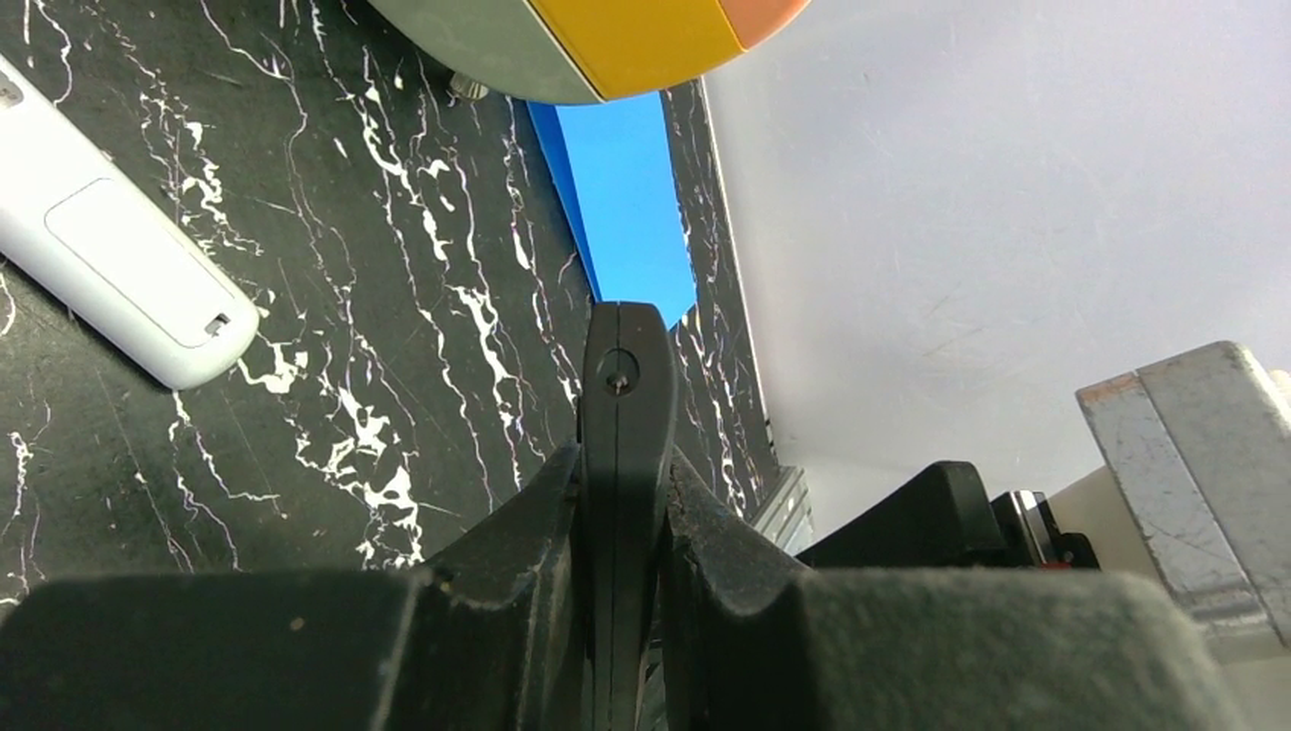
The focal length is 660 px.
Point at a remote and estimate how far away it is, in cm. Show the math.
Position in the image: (92, 239)
Endpoints: (44, 285), (137, 188)
Apparent size = √((137 - 44)² + (285 - 188)²) = 134 px
Physical size ≈ 4.4 cm
Depth = focal length · physical size / apparent size = 660 · 4.4 / 134 = 21.7 cm
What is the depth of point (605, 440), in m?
0.096
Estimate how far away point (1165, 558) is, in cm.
9.4
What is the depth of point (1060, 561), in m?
0.147
